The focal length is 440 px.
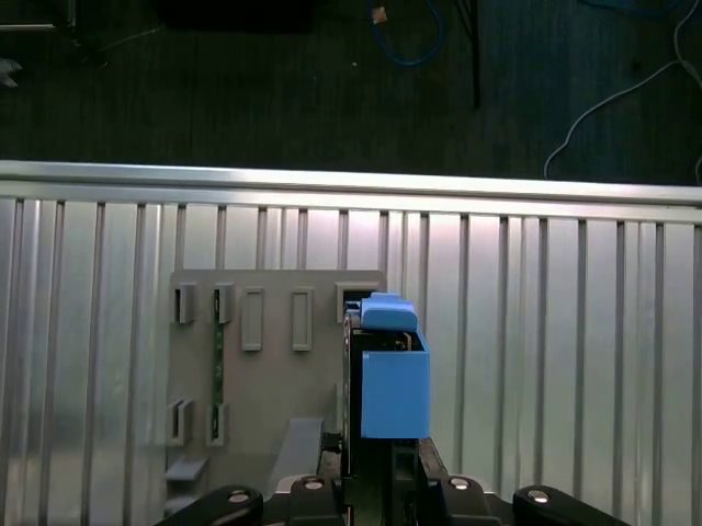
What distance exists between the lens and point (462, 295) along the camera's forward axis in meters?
0.428

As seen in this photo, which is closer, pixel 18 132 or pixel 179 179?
pixel 179 179

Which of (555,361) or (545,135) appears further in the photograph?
(545,135)

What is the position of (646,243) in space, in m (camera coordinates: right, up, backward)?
(0.297, 0.025, -0.432)

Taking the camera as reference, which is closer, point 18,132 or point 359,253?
point 359,253

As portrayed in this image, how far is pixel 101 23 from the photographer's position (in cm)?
125.0

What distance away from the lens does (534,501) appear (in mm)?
100

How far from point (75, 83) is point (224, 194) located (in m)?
1.158

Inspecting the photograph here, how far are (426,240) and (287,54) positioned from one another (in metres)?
1.052

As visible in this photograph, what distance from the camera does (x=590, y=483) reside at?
1.387 ft

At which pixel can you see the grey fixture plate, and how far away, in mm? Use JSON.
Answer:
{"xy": [274, 373], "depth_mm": 409}

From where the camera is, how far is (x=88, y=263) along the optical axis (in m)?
0.415

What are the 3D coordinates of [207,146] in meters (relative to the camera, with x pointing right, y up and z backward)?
(-0.412, 0.351, -1.240)

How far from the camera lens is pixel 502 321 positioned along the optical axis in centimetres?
42.7

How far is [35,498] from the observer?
0.410 metres

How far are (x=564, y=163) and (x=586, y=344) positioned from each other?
996 mm

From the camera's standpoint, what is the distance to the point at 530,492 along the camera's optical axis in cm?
10.4

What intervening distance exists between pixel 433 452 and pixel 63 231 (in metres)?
0.427
